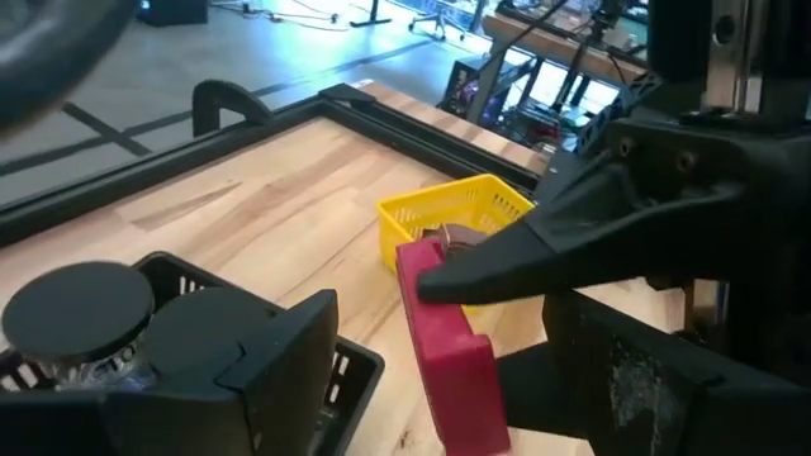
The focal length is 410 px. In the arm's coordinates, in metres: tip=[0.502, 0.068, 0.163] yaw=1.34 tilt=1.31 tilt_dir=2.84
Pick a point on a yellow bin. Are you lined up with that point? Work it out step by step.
Yellow bin: at (477, 203)
Spot straight below the gripper: (446, 303)
Gap right in the picture ≈ 0.095 m
Gap up in the picture ≈ 0.286 m
Picture right, in the arm's axes = (cos(yaw), sin(yaw)) = (cos(1.34), sin(1.34)) = (0.229, 0.973)
Picture up, in the arm's axes = (-sin(yaw), cos(yaw)) = (-0.973, 0.229)
Move = gap right * picture right + gap up * picture up = 0.095 * (0.229, 0.973) + 0.286 * (-0.973, 0.229) = (-0.257, 0.158) m
New position = tip + move = (0.502, 0.068) + (-0.257, 0.158) = (0.245, 0.226) m
Length of the move = sqrt((-0.257)^2 + 0.158^2) = 0.302 m
Lined up (within 0.02 m)? 0.302 >= 0.02, so no
